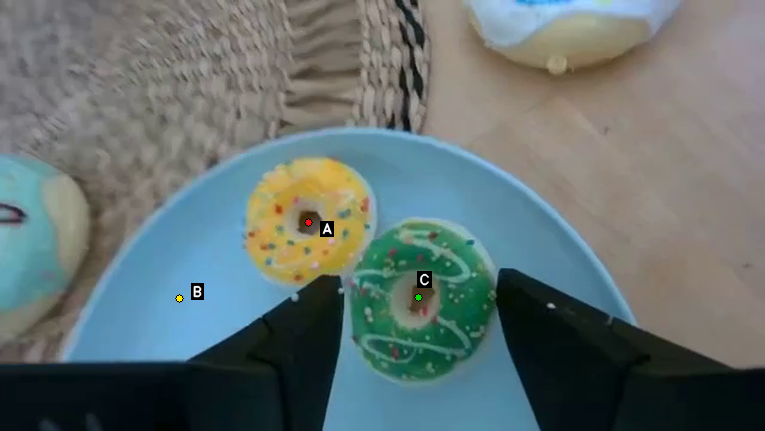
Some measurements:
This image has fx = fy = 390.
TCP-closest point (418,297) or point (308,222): point (418,297)
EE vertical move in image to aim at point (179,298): down
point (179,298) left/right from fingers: left by 0.09m
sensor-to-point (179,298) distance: 0.14m
